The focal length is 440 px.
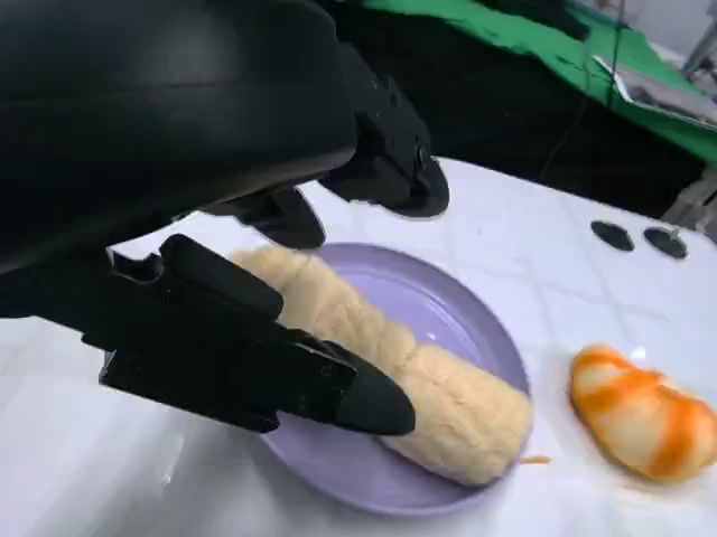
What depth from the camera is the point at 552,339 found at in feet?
1.20

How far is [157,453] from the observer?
8.68 inches

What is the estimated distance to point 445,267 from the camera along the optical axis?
0.40 meters

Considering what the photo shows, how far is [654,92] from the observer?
74.3 centimetres

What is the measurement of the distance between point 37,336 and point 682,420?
0.39 meters

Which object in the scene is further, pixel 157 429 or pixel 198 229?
pixel 198 229

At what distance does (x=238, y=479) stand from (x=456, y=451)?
0.362 feet

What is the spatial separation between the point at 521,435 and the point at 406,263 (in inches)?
6.27

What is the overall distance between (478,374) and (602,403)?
0.12 m

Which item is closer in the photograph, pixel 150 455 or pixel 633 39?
pixel 150 455

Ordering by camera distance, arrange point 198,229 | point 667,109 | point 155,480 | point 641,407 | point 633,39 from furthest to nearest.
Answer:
point 633,39, point 667,109, point 198,229, point 641,407, point 155,480

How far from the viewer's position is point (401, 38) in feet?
2.32

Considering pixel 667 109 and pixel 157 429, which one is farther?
pixel 667 109

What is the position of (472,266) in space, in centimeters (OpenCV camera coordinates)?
(9.9, -0.3, 40.9)

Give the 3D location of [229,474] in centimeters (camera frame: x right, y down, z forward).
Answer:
(-6.9, 10.4, 22.2)

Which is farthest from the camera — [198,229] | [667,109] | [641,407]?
[667,109]

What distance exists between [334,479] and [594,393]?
0.636 ft

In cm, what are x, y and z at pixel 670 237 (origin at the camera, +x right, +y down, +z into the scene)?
(39.3, -4.2, 56.0)

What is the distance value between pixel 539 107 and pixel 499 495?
67.5 cm

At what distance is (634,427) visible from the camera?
28.0 cm

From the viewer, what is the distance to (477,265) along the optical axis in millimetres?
412

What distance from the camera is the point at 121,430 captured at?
224 millimetres

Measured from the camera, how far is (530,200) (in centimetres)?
53.9
